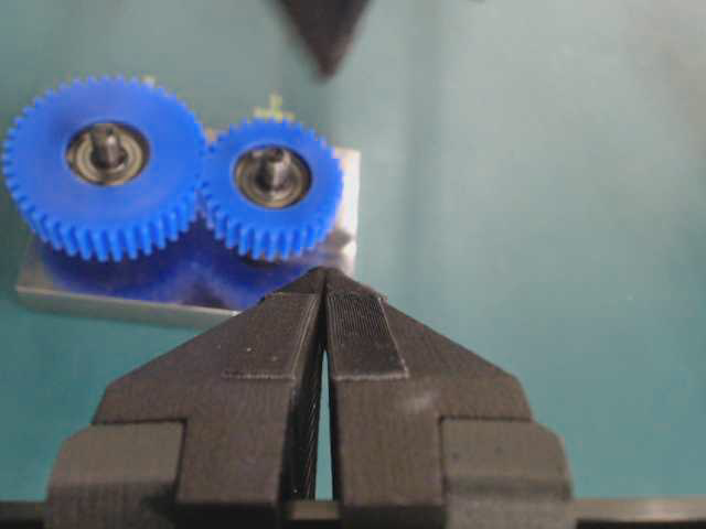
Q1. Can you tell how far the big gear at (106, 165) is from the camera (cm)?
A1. Roughly 28.9 centimeters from the viewpoint.

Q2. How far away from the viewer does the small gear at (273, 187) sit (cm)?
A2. I'd say 29.6 centimeters.

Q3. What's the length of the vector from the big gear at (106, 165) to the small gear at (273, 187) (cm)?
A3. Estimated: 6.9 centimeters.

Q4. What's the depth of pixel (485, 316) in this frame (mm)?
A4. It's roughly 358 millimeters from the lens.

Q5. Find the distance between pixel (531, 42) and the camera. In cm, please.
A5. About 45.9 centimeters from the camera.

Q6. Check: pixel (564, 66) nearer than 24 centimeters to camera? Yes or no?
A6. No

